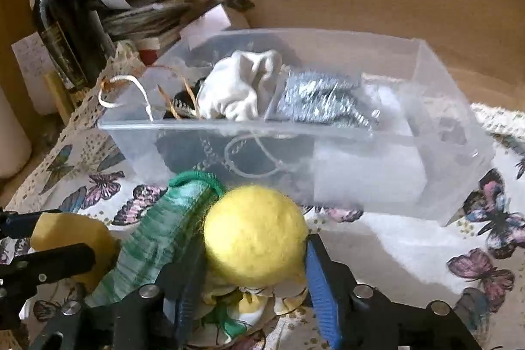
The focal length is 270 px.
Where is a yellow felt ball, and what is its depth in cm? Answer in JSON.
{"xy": [254, 230], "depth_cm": 10.8}
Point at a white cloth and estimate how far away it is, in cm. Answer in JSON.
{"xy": [238, 90], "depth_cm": 18.7}
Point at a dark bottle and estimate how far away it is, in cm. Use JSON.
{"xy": [63, 24], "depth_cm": 21.8}
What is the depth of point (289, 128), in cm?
13.4
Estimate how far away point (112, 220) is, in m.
0.19
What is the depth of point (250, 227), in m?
0.11
